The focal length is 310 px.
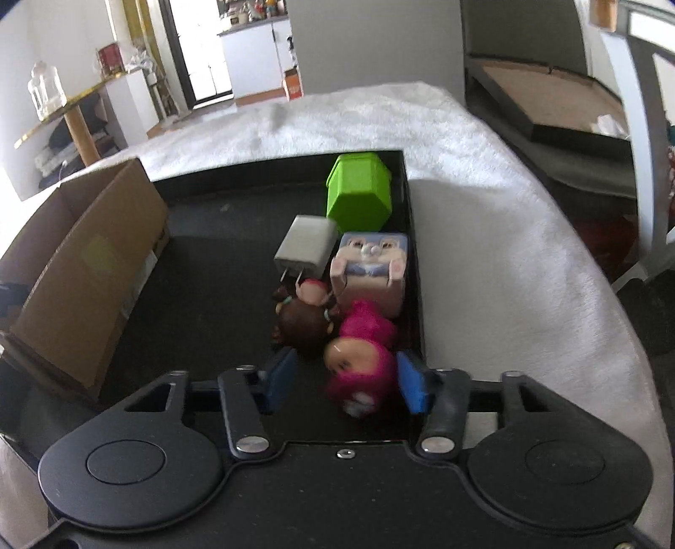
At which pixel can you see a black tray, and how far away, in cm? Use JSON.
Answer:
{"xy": [211, 262], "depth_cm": 23.4}

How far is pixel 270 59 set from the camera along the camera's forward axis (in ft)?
6.526

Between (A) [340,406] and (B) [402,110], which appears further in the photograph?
(B) [402,110]

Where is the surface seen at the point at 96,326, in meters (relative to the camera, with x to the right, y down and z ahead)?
(-0.166, 0.034, 0.158)

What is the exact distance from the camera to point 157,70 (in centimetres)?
208.5

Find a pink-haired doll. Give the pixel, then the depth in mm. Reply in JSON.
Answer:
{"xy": [359, 359], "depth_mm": 117}

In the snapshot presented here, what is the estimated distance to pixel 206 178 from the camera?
0.297 m

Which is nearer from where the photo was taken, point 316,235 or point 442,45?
point 316,235

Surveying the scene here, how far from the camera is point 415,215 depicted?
24.2 centimetres

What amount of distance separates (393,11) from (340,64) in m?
0.361

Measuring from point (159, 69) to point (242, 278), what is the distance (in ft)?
10.512

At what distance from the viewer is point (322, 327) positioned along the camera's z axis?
0.165 metres

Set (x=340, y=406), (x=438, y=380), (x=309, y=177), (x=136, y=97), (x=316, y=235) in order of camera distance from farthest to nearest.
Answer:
(x=136, y=97)
(x=309, y=177)
(x=316, y=235)
(x=340, y=406)
(x=438, y=380)

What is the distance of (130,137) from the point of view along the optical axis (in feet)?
4.416

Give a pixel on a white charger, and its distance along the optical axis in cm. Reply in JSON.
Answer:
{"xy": [306, 245], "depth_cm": 20.9}

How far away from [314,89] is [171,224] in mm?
1279

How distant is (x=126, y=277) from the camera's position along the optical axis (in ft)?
0.637

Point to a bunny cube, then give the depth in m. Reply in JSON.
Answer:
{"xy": [371, 266], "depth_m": 0.164}

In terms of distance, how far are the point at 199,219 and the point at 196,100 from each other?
312.4 centimetres

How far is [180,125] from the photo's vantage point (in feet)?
7.373

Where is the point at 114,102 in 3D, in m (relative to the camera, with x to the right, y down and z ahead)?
(-1.229, -0.921, 1.139)

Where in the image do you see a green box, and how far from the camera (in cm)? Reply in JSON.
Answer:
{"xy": [359, 190], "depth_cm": 20.5}
